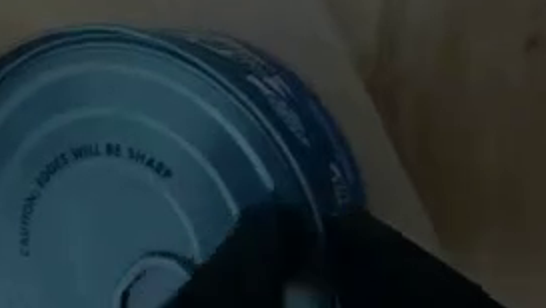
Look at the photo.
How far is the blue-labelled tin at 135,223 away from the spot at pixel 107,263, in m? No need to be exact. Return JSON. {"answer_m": 0.01}
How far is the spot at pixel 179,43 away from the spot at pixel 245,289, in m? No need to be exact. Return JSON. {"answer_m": 0.04}
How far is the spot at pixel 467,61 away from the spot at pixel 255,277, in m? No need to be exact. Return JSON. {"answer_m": 0.06}
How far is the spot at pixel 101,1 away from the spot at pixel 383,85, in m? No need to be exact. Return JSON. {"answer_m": 0.06}
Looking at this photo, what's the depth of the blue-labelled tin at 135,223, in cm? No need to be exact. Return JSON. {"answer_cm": 11}
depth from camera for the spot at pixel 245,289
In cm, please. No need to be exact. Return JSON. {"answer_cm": 7}
